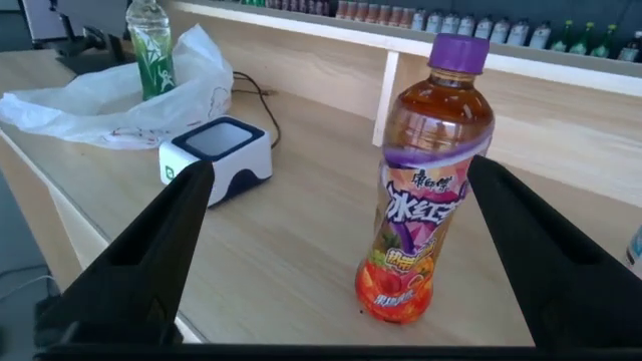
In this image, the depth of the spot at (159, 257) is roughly 7.8 cm.
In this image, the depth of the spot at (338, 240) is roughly 32.4 cm.
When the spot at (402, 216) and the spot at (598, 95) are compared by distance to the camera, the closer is the spot at (402, 216).
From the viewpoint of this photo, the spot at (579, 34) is 150.4 cm away.
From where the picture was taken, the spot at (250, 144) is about 37.7 cm away.
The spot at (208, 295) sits 26.0 cm from the camera.
